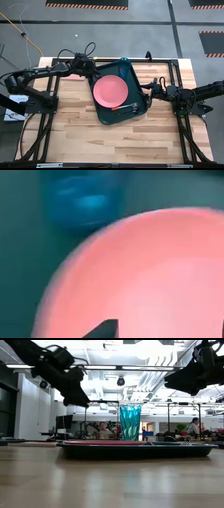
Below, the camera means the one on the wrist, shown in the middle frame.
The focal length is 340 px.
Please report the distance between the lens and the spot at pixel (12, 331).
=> 23.4 centimetres
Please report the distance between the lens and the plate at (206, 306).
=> 25.4 centimetres
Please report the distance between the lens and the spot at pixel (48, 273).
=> 26.1 centimetres
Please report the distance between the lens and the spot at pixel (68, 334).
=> 22.3 centimetres
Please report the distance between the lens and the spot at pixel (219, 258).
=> 27.5 centimetres
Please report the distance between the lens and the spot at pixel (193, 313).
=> 24.9 centimetres
